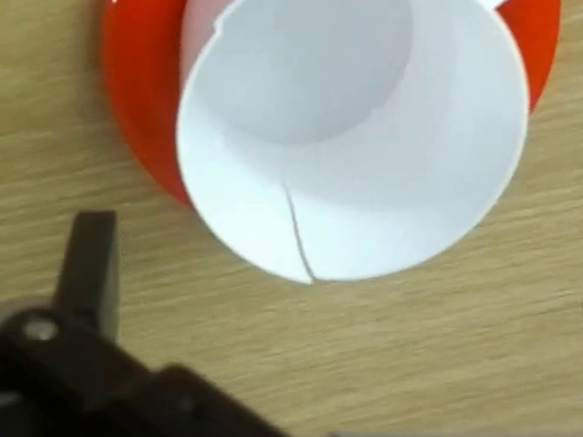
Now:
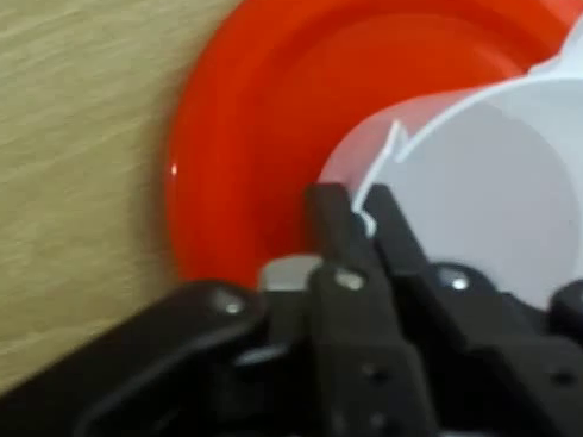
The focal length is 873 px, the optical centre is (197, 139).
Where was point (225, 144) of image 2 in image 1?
out of view
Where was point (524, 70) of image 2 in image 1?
out of view
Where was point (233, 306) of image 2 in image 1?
on the gripper
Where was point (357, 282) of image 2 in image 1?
on the gripper
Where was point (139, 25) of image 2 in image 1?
out of view
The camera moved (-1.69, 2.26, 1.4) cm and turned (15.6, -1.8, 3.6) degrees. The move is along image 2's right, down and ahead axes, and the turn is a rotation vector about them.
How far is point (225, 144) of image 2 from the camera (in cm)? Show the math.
In image 1: out of view, so can't triangulate
Estimated depth ≈ 23.7 cm
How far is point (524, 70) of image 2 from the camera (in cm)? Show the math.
In image 1: out of view, so can't triangulate
Estimated depth ≈ 24.2 cm
